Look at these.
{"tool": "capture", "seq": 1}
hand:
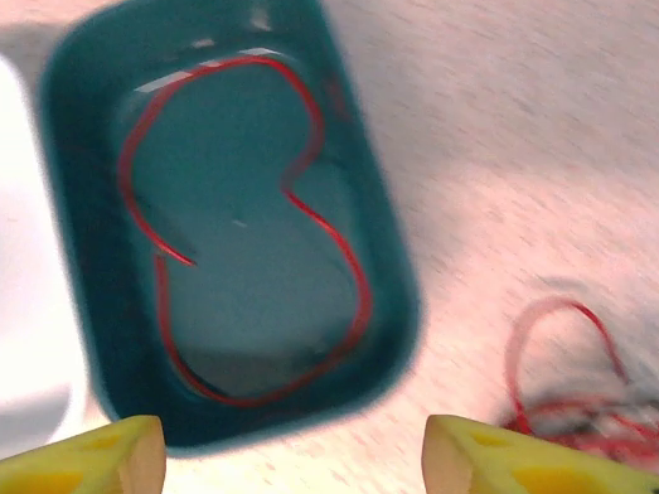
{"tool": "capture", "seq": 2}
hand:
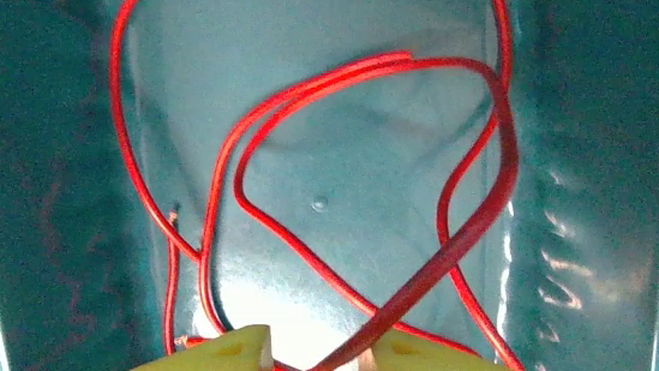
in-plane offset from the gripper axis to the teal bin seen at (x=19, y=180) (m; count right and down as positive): (-0.08, -0.02)
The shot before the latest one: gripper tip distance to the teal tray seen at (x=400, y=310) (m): 0.16
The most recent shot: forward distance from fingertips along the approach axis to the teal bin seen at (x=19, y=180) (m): 0.04
